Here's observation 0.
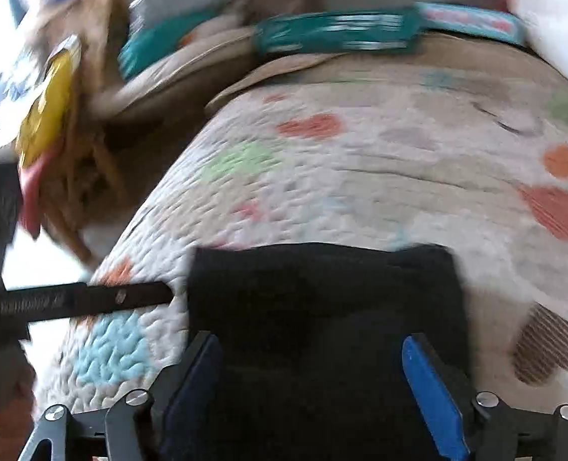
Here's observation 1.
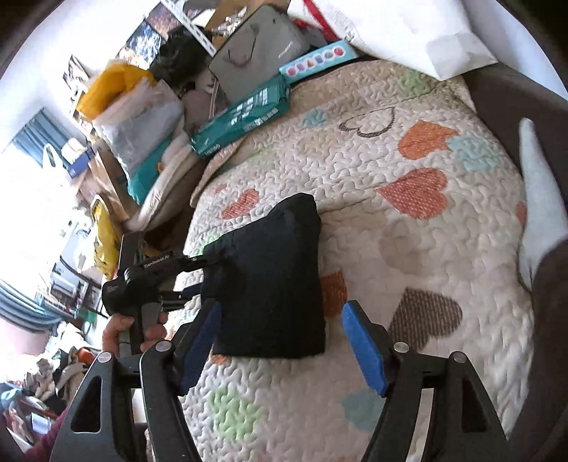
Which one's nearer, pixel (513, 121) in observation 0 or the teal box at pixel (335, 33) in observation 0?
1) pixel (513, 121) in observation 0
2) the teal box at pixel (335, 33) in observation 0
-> 1) pixel (513, 121) in observation 0
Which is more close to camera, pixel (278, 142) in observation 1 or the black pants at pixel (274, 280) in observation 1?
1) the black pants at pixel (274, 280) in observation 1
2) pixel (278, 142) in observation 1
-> 1) the black pants at pixel (274, 280) in observation 1
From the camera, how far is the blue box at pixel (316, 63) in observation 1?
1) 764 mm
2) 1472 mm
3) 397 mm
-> 3) 397 mm
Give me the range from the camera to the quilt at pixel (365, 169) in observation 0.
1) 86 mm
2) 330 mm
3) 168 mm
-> 2) 330 mm
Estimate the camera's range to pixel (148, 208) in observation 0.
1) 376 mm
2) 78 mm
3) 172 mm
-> 1) 376 mm
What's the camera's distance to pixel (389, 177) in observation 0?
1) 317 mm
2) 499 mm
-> 1) 317 mm
